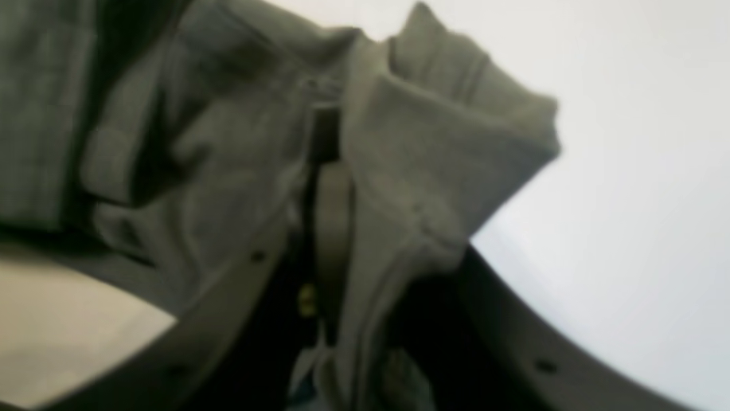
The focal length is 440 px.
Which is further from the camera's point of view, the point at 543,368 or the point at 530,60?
the point at 530,60

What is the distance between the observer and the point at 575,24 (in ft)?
0.747

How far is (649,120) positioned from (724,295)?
0.373ft

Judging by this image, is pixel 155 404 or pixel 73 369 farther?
pixel 73 369

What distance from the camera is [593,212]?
0.798 feet

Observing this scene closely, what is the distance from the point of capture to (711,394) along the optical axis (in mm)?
263

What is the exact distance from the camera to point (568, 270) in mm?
248

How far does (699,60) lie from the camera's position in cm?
23.4

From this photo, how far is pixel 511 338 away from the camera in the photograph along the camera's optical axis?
64mm

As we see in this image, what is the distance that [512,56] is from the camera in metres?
0.228

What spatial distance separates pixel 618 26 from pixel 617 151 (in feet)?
0.211

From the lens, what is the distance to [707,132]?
240 millimetres

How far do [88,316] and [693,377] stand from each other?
1.158 feet

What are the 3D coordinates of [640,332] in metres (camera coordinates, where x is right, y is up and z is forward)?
(0.160, -0.074, 0.255)

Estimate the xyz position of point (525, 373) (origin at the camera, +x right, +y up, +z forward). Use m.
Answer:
(0.021, -0.022, 0.057)

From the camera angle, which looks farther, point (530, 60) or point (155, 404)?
point (530, 60)

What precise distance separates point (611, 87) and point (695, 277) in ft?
0.396

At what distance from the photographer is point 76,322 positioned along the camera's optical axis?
9.34 inches

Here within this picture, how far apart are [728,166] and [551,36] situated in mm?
124

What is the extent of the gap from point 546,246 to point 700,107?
10.9cm

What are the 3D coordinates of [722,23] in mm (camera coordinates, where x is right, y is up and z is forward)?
(186, 95, 232)
